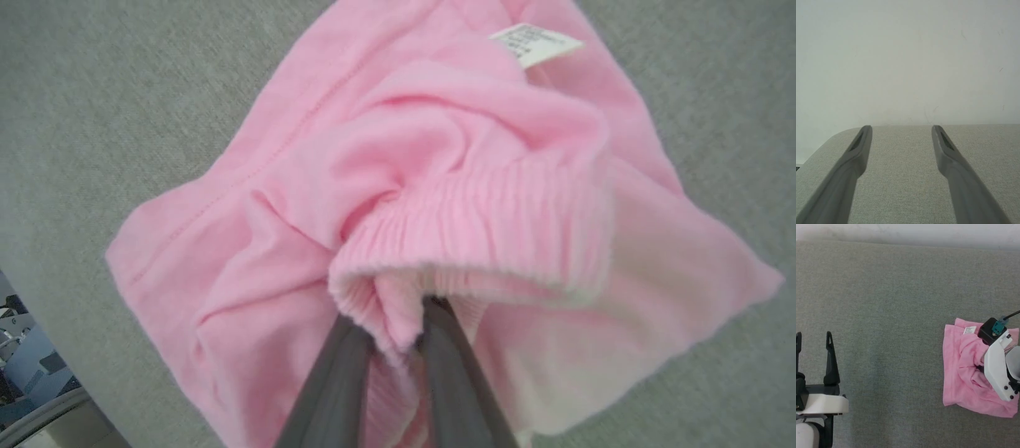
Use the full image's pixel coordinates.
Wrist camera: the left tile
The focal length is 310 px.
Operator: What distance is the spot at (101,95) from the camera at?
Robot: 116 millimeters
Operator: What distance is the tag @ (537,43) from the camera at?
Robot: 87 millimeters
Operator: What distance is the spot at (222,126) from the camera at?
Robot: 109 millimeters
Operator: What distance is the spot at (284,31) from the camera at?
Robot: 105 millimeters
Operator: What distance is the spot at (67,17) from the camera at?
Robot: 116 millimeters
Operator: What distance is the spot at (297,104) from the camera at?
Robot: 100 millimeters
